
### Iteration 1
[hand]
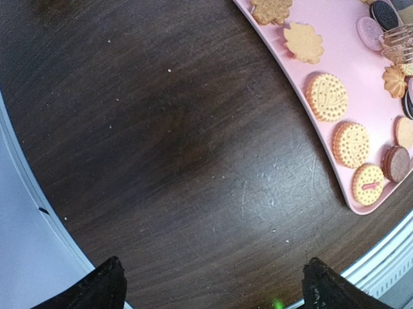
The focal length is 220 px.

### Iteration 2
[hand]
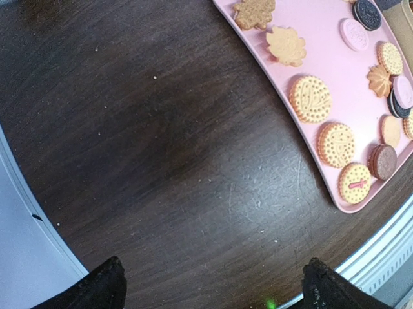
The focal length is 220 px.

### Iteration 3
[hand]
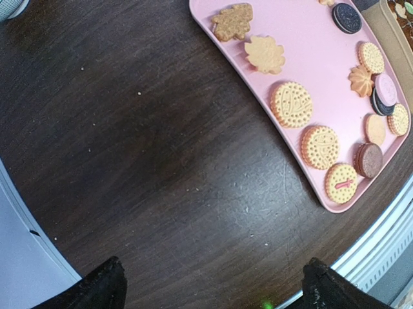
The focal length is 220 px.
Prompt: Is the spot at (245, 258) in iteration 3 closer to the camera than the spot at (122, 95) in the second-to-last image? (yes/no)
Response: no

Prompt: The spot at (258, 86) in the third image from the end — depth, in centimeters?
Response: approximately 19.0 cm

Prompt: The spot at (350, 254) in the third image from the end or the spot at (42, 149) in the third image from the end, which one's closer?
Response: the spot at (42, 149) in the third image from the end

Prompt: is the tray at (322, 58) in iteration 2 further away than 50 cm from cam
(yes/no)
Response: no

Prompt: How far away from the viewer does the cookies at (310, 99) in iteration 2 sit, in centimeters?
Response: approximately 19.1 cm

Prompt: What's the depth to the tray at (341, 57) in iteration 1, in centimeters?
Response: approximately 18.7 cm

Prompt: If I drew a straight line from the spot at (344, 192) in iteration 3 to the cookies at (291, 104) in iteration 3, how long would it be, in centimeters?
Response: approximately 12.6 cm

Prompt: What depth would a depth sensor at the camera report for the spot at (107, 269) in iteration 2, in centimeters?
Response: approximately 7.8 cm

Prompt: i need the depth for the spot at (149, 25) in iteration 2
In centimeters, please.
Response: approximately 18.0 cm

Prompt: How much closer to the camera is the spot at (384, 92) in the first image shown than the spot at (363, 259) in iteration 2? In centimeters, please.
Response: 4.7 cm

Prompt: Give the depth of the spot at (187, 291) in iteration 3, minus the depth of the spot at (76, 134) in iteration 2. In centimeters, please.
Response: 3.5 cm

